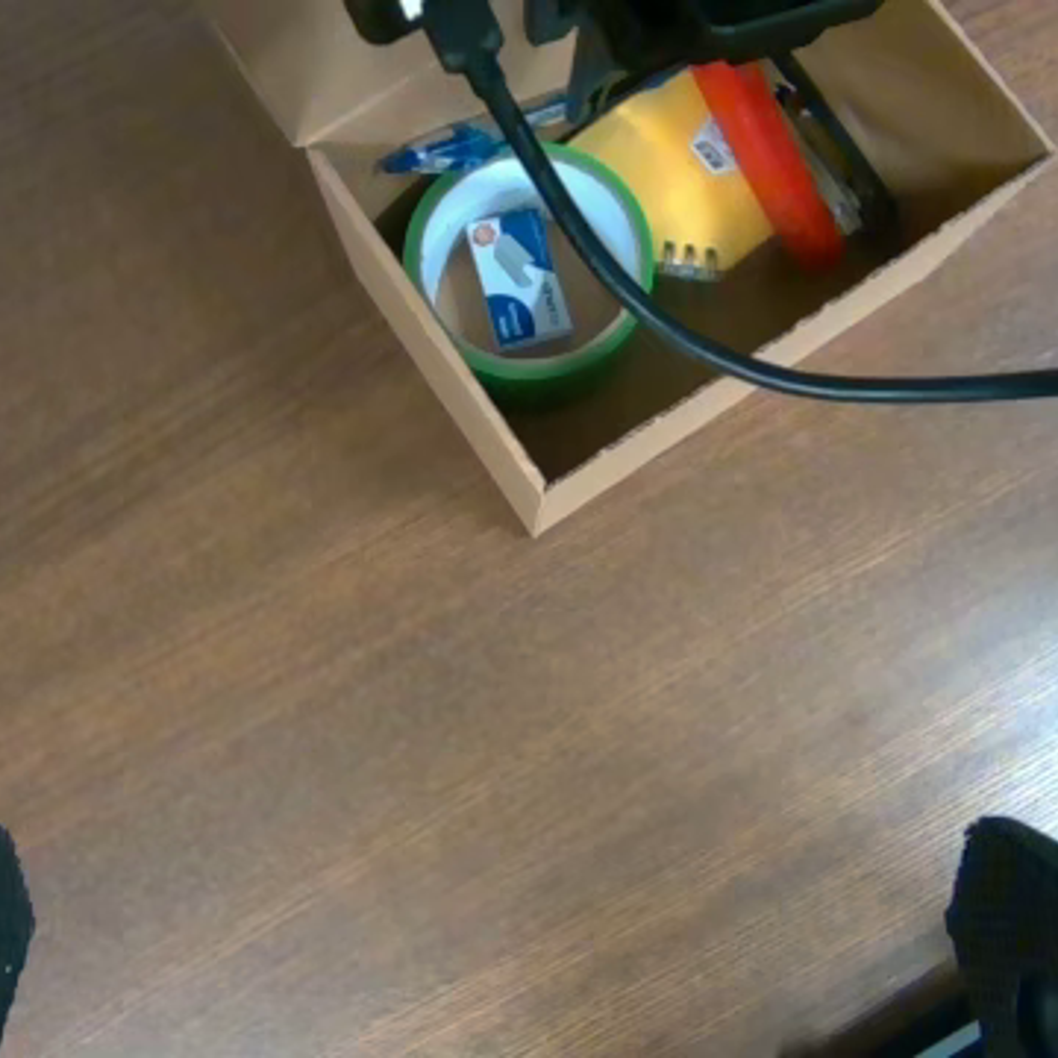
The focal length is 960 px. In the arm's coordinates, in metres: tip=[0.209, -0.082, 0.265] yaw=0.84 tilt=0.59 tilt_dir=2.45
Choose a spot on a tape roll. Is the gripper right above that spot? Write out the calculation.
Tape roll: pixel (483, 192)
Where the gripper would land: (520, 715)
Error right in the image ≈ -0.015 m
Error up in the image ≈ 0.195 m
Image right, in the arm's axes = (cos(yaw), sin(yaw)) = (cos(0.84), sin(0.84)) = (0.667, 0.745)
Image up, in the arm's axes = (-sin(yaw), cos(yaw)) = (-0.745, 0.667)
Move = error right × image right + error up × image up = -0.015 × (0.667, 0.745) + 0.195 × (-0.745, 0.667) = (-0.155, 0.119) m
Goal = tip + move = (0.209, -0.082) + (-0.155, 0.119) = (0.054, 0.037) m
Length of the move = √((-0.155)² + 0.119²) = 0.195 m
Lined up (within 0.02 m)? 0.195 ≥ 0.02, so no
